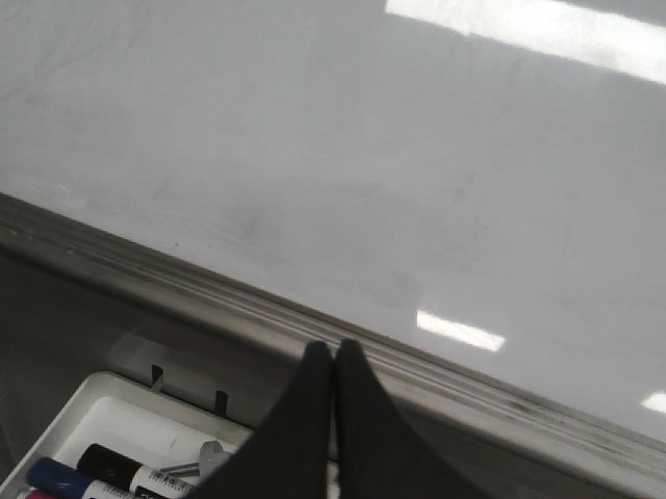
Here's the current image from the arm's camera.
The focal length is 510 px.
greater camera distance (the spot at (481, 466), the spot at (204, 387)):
The spot at (204, 387)
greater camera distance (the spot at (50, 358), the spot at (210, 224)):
The spot at (50, 358)
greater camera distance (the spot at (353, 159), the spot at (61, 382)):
The spot at (61, 382)
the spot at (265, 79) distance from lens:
18.9 cm
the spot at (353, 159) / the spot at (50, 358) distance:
24.6 cm
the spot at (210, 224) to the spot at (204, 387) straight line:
14.1 cm
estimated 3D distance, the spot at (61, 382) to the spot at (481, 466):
26.5 cm
